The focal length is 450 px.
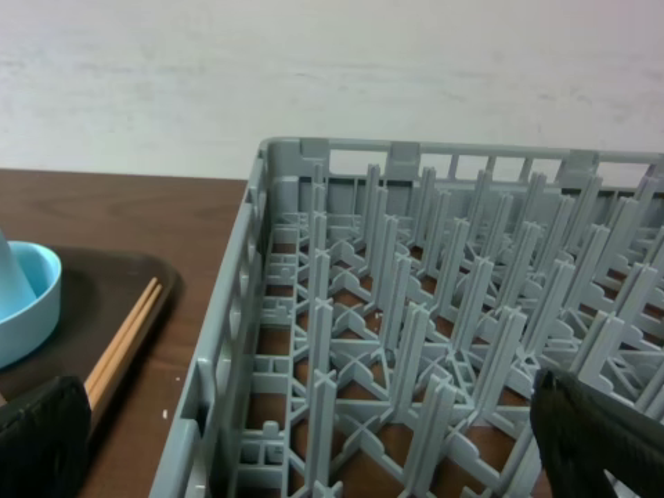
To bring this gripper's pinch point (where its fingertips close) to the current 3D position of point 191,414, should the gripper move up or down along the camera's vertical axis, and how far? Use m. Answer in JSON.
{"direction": "down", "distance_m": 0.030}

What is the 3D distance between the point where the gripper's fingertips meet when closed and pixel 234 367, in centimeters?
14.6

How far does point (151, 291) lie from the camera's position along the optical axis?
1.202 ft

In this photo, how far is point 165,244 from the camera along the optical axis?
445 mm

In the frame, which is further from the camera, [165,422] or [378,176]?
[378,176]

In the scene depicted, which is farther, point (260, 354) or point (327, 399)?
point (260, 354)

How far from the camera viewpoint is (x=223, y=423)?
0.208 metres

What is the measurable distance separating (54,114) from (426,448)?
57.1 centimetres

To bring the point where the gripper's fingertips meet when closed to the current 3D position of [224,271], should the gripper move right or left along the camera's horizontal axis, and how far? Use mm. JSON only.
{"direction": "left", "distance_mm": 50}

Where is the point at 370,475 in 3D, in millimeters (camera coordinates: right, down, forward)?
(20, 123, 245)

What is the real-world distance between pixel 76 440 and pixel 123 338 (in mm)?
248

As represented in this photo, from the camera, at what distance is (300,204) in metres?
0.447

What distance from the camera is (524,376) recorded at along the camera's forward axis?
1.014ft

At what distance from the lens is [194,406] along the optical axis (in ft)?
0.574

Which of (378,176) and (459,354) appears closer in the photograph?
(459,354)

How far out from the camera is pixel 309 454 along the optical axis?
221 millimetres

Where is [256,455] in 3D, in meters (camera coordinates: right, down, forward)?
(-0.041, 0.112, 0.240)

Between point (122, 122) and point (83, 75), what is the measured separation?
0.220ft

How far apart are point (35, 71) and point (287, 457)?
53.9 cm

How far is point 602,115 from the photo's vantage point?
0.537 m

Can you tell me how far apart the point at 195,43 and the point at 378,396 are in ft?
1.410

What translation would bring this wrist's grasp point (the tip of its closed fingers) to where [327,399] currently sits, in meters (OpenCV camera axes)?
(0.005, 0.032, 0.104)

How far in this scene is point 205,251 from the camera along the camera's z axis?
17.34 inches

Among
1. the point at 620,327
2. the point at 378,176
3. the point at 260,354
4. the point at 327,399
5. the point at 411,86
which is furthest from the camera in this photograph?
the point at 411,86

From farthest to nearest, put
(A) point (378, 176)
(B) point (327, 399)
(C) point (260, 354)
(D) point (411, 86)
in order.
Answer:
(D) point (411, 86) > (A) point (378, 176) > (C) point (260, 354) > (B) point (327, 399)

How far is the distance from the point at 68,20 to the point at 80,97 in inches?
3.38

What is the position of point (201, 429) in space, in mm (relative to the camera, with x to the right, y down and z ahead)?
(-53, 74, 179)
